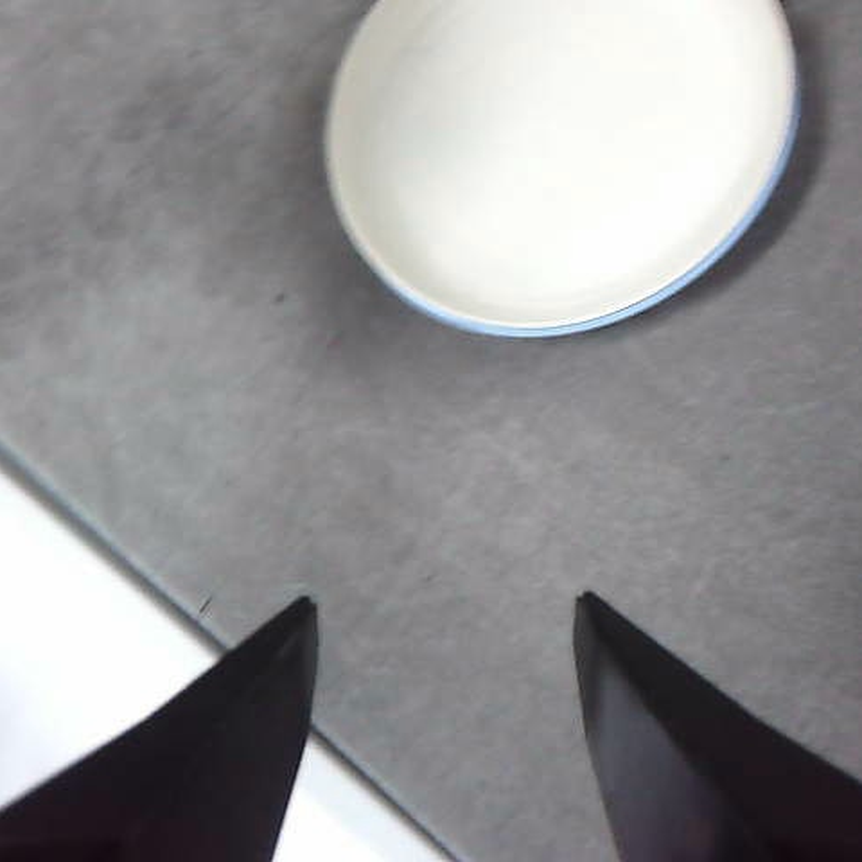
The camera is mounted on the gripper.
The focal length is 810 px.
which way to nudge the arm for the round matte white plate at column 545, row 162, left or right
right
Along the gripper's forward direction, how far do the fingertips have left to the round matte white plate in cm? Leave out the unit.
28.5
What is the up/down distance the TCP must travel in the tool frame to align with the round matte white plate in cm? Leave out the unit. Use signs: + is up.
+5.1
